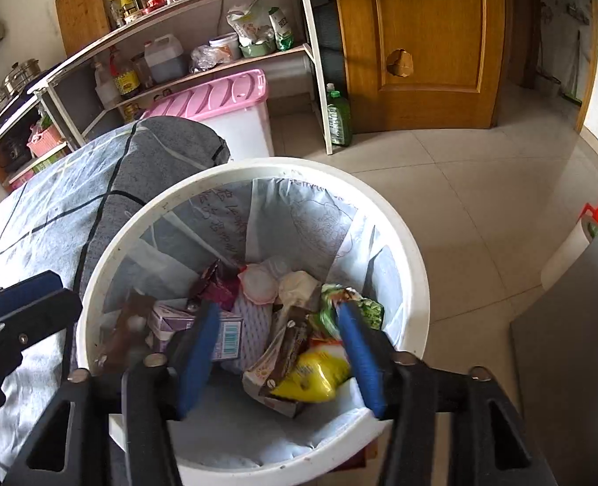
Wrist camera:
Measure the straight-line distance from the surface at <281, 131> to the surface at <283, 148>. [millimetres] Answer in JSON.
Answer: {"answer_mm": 130}
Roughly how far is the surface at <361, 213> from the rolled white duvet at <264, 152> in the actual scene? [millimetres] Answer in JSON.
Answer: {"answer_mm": null}
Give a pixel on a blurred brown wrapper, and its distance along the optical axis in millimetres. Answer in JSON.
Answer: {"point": [125, 331], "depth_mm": 162}
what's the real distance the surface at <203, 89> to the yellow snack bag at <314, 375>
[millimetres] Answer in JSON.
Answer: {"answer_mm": 1123}
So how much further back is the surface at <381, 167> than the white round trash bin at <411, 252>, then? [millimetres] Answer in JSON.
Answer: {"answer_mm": 821}
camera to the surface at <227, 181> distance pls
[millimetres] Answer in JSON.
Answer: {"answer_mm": 233}
